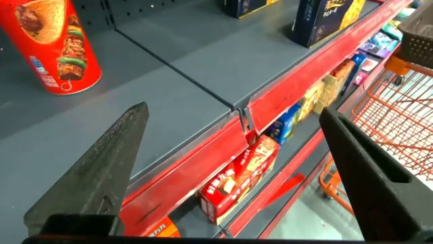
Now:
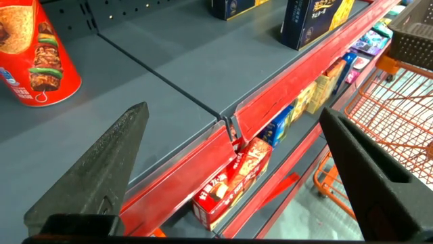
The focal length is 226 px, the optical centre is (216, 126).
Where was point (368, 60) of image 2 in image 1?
[377, 62]
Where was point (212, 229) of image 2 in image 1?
[219, 223]
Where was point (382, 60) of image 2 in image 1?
[391, 61]
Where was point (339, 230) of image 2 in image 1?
[344, 232]
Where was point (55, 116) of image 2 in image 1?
[79, 104]
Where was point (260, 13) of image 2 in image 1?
[271, 12]
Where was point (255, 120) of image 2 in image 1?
[267, 113]
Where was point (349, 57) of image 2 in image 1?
[358, 58]
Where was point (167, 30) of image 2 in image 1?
[182, 27]
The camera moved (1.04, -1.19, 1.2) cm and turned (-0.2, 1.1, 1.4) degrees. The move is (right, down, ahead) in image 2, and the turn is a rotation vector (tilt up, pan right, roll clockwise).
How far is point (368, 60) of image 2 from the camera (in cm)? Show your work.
Match in image 1: (377, 62)
Lens distortion: small
Corrected for the turn = (377, 62) rotated by (0.2, -1.1, -1.4) degrees = (369, 58)
Disparity in y = 58 - 60 = -2 px, too small to triangulate
Depth: about 90.3 cm
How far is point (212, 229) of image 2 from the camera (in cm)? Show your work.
Match in image 1: (219, 223)
Lens distortion: small
Corrected for the turn = (219, 223) rotated by (0.2, -1.1, -1.4) degrees = (217, 222)
Disparity in y = 222 - 229 = -7 px, too small to triangulate
Depth: about 55.0 cm
